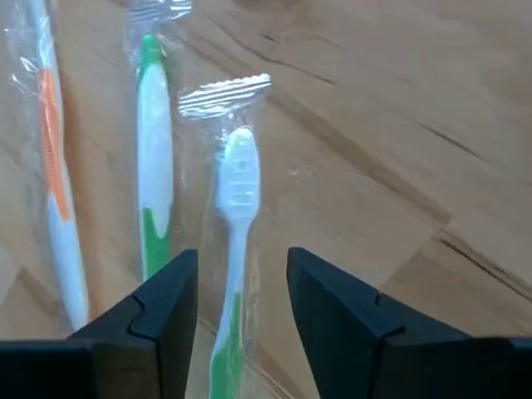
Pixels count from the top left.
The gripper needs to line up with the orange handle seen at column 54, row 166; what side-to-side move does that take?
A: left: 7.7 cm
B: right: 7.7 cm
A
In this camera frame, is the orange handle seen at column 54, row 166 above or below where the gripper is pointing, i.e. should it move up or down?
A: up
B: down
A
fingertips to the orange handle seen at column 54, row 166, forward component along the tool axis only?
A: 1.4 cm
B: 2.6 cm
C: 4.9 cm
C
